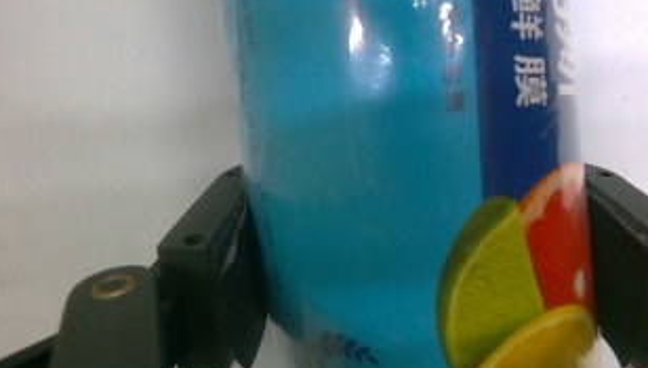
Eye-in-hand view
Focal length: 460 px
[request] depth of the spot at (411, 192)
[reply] ~6.0 centimeters
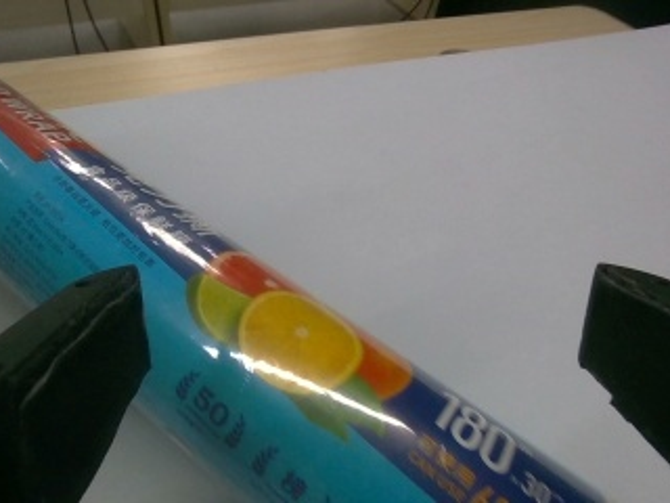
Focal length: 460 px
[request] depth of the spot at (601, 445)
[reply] ~17.0 centimeters
